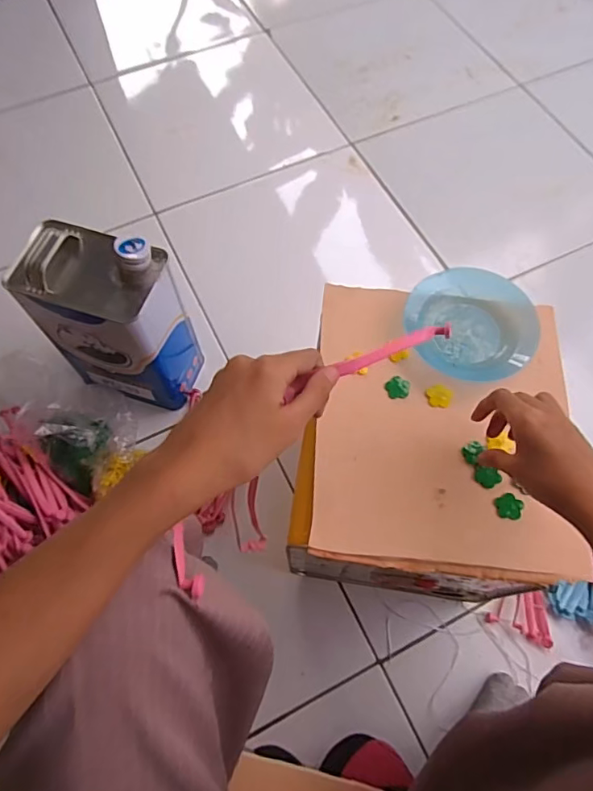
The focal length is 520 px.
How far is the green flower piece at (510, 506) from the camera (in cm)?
45.8
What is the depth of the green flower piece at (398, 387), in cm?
51.1
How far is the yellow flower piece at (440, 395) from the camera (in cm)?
50.6
